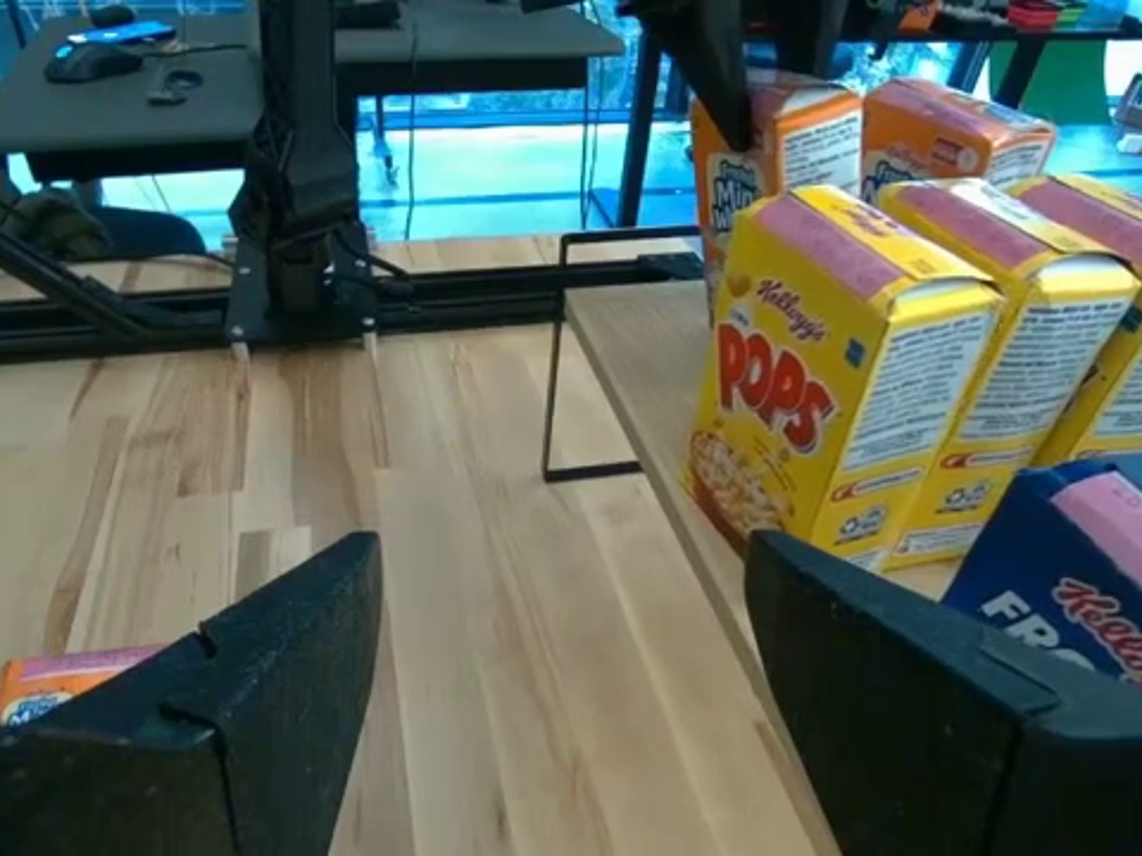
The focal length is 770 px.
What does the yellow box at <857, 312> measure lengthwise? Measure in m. Roughly 0.123m
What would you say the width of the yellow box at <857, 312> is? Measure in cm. Roughly 7.9cm
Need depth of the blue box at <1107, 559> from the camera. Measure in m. Roughly 0.133m
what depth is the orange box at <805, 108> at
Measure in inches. Roughly 11.8in
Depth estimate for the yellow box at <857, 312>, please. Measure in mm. Roughly 210mm
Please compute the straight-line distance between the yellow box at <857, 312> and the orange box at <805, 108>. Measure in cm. Roughly 13.0cm
